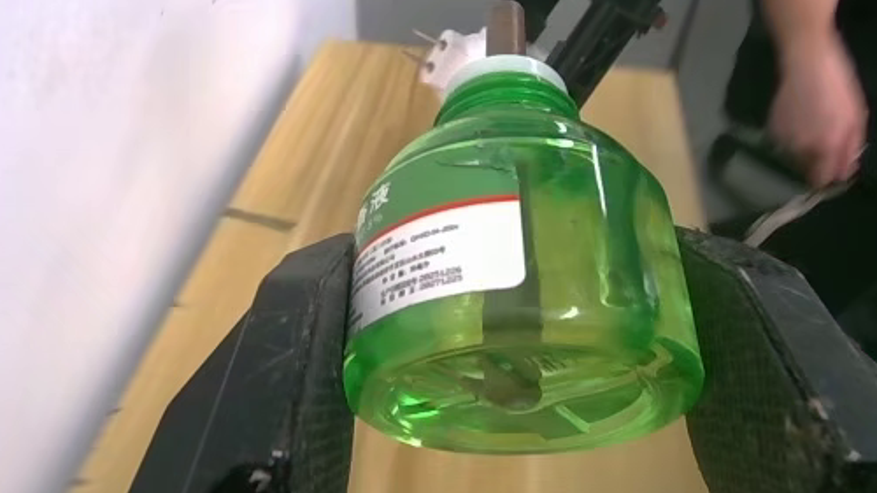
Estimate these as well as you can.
[INFO] width of the green bottle at (521, 313): 1.5 inches
[INFO] distance from camera to the green bottle at (521, 313): 2.7 inches
[INFO] the green bottle at (521, 313) major axis length: 2.3 inches
